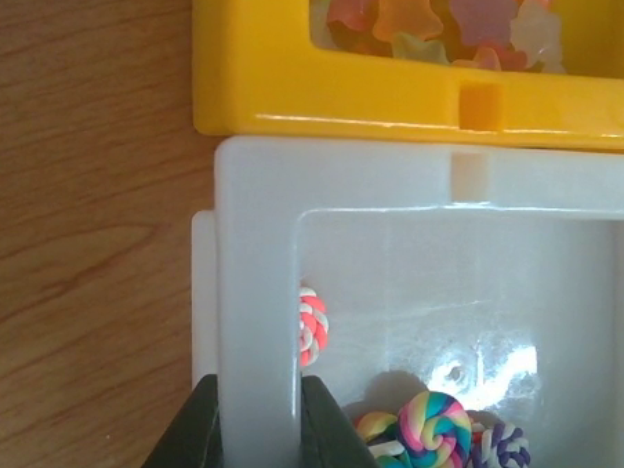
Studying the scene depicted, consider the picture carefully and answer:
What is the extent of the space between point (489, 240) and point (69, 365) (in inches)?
4.88

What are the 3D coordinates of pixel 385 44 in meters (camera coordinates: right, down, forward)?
(0.020, -0.052, 0.149)

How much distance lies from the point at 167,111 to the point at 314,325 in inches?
2.66

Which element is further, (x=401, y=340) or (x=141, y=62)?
(x=401, y=340)

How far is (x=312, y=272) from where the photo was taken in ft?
0.48

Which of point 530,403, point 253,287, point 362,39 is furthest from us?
point 530,403

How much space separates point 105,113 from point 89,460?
0.09 m

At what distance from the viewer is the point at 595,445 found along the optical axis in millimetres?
190

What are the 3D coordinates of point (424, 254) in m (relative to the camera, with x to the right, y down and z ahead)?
(0.032, 0.006, 0.161)

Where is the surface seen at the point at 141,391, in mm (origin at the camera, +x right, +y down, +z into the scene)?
(-43, 40, 134)

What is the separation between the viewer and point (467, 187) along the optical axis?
7.6cm

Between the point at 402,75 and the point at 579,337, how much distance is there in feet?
0.49

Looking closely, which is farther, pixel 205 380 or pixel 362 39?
pixel 362 39

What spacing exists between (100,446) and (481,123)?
0.12 m

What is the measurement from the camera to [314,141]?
6.7cm

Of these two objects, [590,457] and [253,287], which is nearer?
[253,287]

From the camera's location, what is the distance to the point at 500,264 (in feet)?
0.56

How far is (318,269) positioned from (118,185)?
2.25 inches

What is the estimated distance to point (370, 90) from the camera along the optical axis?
0.223 ft

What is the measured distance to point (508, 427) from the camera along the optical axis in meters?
0.17

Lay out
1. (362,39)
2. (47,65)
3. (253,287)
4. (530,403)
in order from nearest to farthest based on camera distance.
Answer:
(253,287) < (47,65) < (362,39) < (530,403)

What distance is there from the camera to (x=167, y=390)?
0.450 feet

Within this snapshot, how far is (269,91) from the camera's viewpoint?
64 millimetres
